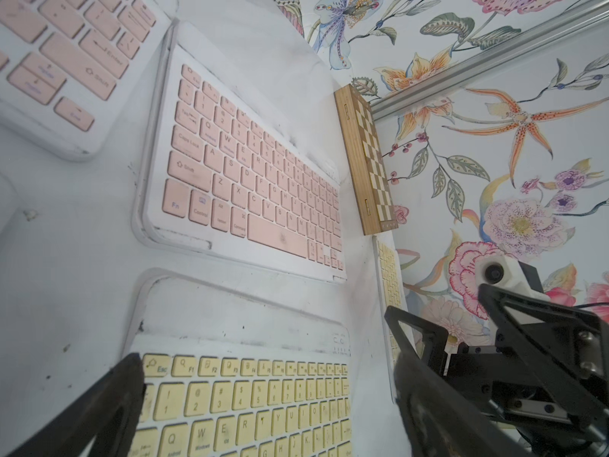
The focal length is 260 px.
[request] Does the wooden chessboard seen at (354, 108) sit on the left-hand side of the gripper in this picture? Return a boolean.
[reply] false
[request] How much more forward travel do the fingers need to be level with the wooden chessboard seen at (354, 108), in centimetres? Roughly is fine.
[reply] ~40 centimetres
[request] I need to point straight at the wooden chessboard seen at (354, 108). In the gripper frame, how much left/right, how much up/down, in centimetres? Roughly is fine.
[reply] right 14 centimetres, then up 5 centimetres
